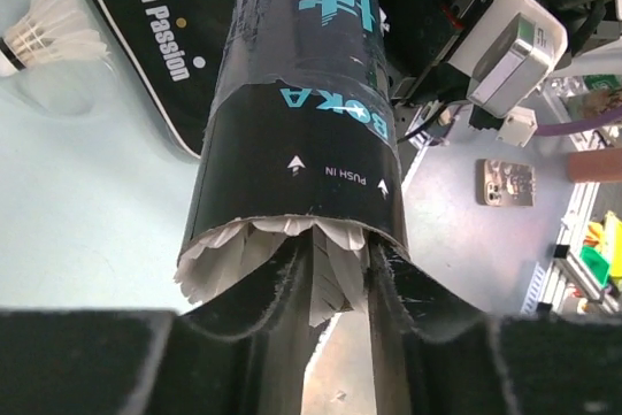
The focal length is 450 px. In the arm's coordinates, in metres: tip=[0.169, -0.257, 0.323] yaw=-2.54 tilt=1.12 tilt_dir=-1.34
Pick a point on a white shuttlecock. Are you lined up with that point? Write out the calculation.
White shuttlecock: pixel (55, 32)
Going straight down, the gripper lands at: (134, 232)
Offset right in the picture ≈ -0.073 m
Offset up in the picture ≈ 0.152 m
Picture right, in the arm's axes = (cos(yaw), sin(yaw)) = (cos(-2.54), sin(-2.54)) = (-0.824, -0.566)
Picture up, in the arm's axes = (-sin(yaw), cos(yaw)) = (0.566, -0.824)
Move = offset right × picture right + offset up × picture up = -0.073 × (-0.824, -0.566) + 0.152 × (0.566, -0.824) = (0.146, -0.084) m
Goal = tip + move = (0.169, -0.257) + (0.146, -0.084) = (0.315, -0.341) m
Distance to move = √(0.146² + (-0.084)²) = 0.168 m
Lined up (within 0.02 m)? 0.168 ≥ 0.02, so no
